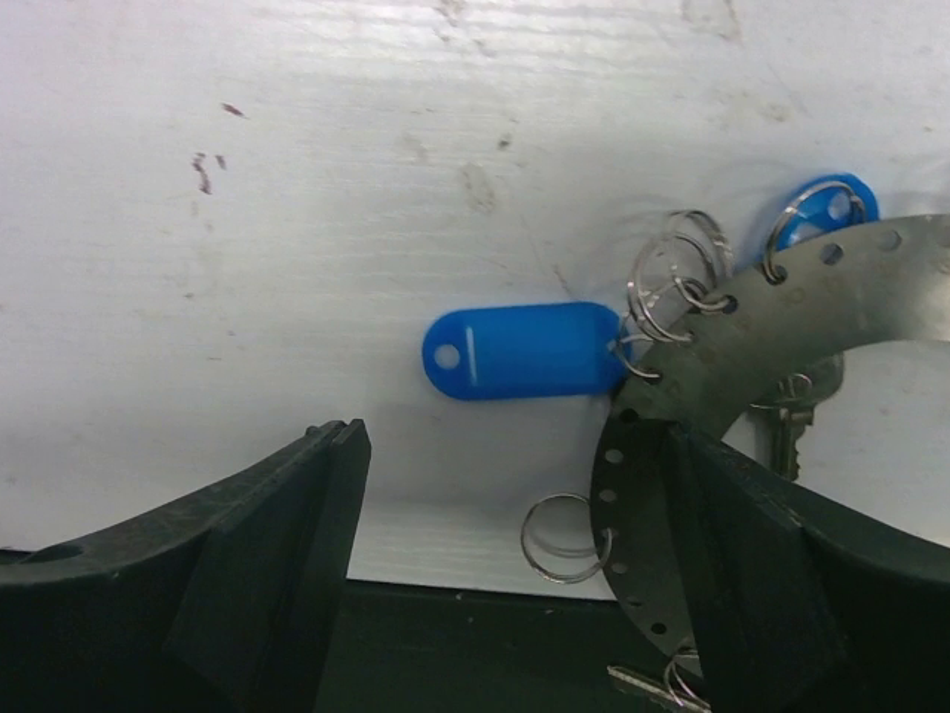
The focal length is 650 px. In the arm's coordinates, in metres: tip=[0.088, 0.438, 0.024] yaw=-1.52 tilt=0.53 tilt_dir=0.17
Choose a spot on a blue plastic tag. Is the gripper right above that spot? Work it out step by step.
Blue plastic tag: at (500, 352)
Where the gripper would land: (515, 414)
Gap right in the image ≈ -0.003 m
Gap up in the image ≈ 0.017 m
Image right, in the arm's axes = (cos(yaw), sin(yaw)) = (cos(-1.52), sin(-1.52)) = (0.051, -0.999)
Image up, in the arm's axes = (-sin(yaw), cos(yaw)) = (0.999, 0.051)
Move = gap right × image right + gap up × image up = -0.003 × (0.051, -0.999) + 0.017 × (0.999, 0.051) = (0.017, 0.004) m
Target = tip + move = (0.088, 0.438) + (0.017, 0.004) = (0.105, 0.442) m
Distance to move = √(0.017² + 0.004²) = 0.017 m
Lined up (within 0.02 m)? 0.017 < 0.02, so yes
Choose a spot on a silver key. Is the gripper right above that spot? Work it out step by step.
Silver key: at (806, 386)
Where the gripper would land: (515, 414)
Gap right in the image ≈ 0.068 m
Gap up in the image ≈ 0.011 m
Image right, in the arm's axes = (cos(yaw), sin(yaw)) = (cos(-1.52), sin(-1.52)) = (0.051, -0.999)
Image up, in the arm's axes = (-sin(yaw), cos(yaw)) = (0.999, 0.051)
Move = gap right × image right + gap up × image up = 0.068 × (0.051, -0.999) + 0.011 × (0.999, 0.051) = (0.014, -0.067) m
Target = tip + move = (0.088, 0.438) + (0.014, -0.067) = (0.102, 0.371) m
Distance to move = √(0.014² + (-0.067)²) = 0.068 m
Lined up (within 0.02 m)? 0.068 ≥ 0.02, so no
